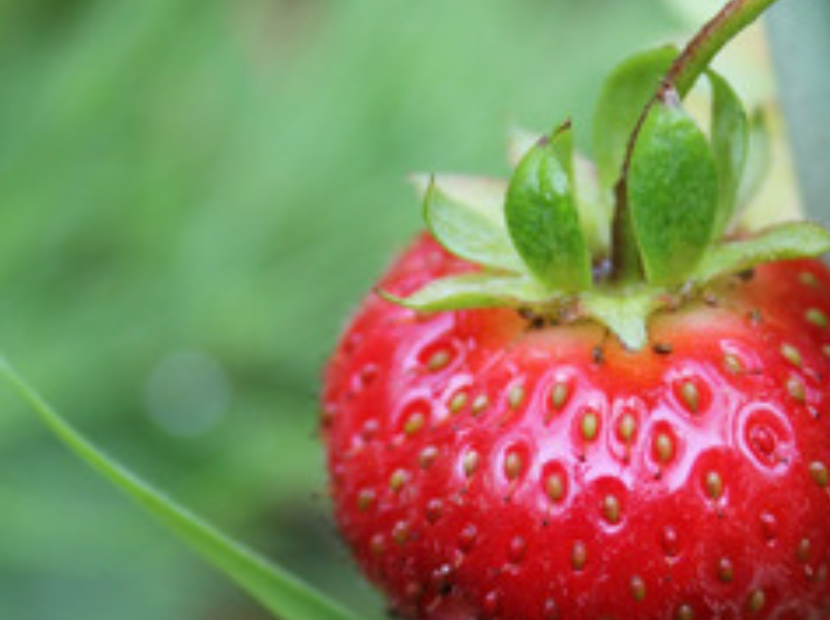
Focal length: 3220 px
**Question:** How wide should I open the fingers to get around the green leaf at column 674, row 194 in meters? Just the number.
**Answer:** 0.005

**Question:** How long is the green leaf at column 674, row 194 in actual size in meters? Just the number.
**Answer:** 0.010

